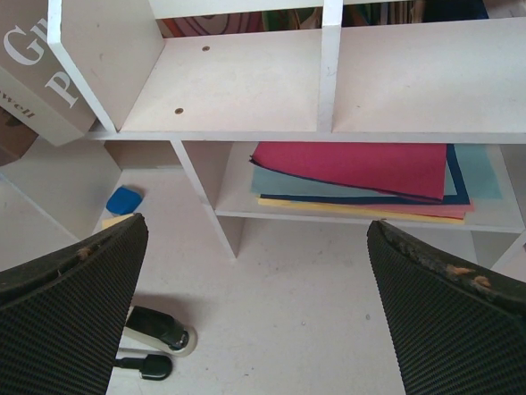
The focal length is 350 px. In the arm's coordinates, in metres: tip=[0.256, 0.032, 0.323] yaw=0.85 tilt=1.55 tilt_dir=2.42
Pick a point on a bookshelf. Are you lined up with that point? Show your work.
Bookshelf: at (459, 81)
Going straight down, the gripper lands at: (304, 375)
Error right in the image ≈ 0.152 m
Error up in the image ≈ 0.162 m
Image right, in the arm's axes = (cos(yaw), sin(yaw)) = (cos(0.85), sin(0.85)) = (0.660, 0.751)
Image up, in the arm's axes = (-sin(yaw), cos(yaw)) = (-0.751, 0.660)
Move = error right * image right + error up * image up = 0.152 * (0.660, 0.751) + 0.162 * (-0.751, 0.660) = (-0.021, 0.221) m
Target = tip + move = (0.256, 0.032) + (-0.021, 0.221) = (0.235, 0.253) m
Length of the move = sqrt((-0.021)^2 + 0.221^2) = 0.222 m
Lined up (within 0.02 m)? 0.222 >= 0.02, so no
